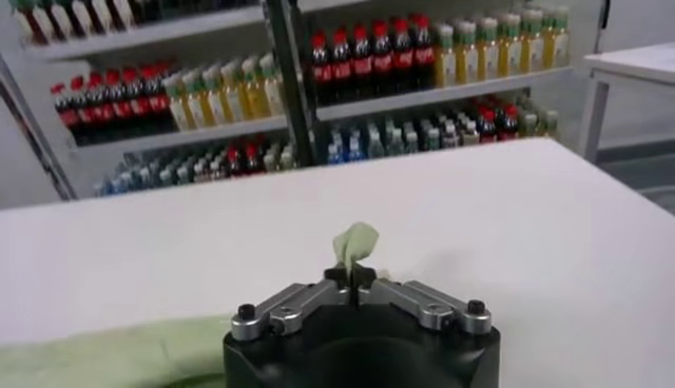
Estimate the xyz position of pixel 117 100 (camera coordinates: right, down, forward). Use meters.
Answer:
(-0.817, -0.355, 1.265)

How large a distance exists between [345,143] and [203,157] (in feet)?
2.048

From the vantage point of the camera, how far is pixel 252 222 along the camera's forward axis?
0.459 meters

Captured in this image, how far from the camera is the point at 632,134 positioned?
1.997 metres

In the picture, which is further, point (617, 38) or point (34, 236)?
point (617, 38)

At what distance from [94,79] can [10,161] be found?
4.162ft

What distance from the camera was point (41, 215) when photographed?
1.960ft

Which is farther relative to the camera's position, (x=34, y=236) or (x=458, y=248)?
(x=34, y=236)

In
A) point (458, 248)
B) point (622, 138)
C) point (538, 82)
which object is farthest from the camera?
point (622, 138)

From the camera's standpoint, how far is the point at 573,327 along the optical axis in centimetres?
25.1

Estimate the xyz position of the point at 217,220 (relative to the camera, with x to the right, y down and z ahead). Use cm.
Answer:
(-17.0, 3.1, 48.0)

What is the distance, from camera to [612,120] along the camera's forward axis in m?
1.964

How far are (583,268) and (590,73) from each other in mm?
1080

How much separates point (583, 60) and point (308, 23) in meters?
0.955

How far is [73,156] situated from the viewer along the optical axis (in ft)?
4.400

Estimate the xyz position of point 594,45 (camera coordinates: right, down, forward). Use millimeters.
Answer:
(773, -465, 1060)

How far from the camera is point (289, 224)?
0.442 meters

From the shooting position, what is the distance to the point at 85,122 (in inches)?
51.19

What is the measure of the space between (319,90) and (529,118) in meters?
0.751

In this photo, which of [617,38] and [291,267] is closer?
[291,267]

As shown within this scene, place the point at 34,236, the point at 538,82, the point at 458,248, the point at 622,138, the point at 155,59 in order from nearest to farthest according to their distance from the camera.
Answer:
the point at 458,248
the point at 34,236
the point at 538,82
the point at 155,59
the point at 622,138

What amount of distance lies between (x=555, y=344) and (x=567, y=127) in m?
1.347

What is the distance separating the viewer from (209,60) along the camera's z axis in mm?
1464
